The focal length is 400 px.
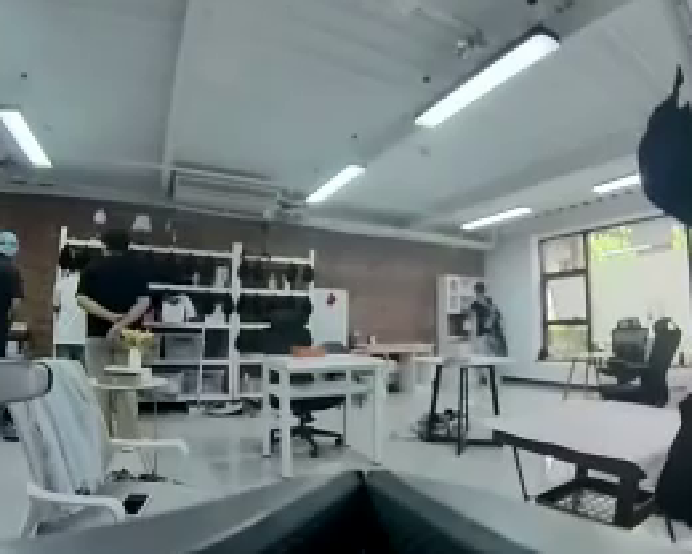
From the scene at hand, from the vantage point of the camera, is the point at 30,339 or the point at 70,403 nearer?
the point at 70,403

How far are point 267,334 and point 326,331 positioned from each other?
177.0cm

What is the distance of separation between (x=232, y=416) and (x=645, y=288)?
202.28 inches

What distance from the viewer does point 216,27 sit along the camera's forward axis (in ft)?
7.771

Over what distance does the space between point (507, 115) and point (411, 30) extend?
55.99 inches

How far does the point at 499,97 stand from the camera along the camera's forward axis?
119.91 inches

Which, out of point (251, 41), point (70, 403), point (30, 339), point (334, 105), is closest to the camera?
point (70, 403)

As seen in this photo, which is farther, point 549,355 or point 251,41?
point 549,355

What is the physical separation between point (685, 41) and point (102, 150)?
5.016 metres

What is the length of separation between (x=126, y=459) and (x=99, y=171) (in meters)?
3.480

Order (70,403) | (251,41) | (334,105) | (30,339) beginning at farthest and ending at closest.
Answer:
(30,339)
(334,105)
(251,41)
(70,403)

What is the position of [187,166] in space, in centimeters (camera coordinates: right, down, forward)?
(-191.4, -132.3, 460.3)

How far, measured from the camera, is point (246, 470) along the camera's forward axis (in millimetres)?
2721

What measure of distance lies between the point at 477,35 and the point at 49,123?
156.86 inches

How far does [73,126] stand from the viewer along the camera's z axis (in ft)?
11.518

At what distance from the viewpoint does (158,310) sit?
4458 mm

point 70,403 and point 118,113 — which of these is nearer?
point 70,403

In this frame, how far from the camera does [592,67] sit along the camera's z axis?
2502 mm

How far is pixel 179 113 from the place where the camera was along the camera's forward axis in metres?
3.109

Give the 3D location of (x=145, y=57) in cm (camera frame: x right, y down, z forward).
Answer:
(-150.9, -162.0, 261.9)

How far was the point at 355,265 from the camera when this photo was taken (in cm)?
541.7

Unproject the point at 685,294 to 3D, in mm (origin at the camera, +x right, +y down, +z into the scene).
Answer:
(4130, 212, 3940)

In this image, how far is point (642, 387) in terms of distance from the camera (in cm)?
302.0
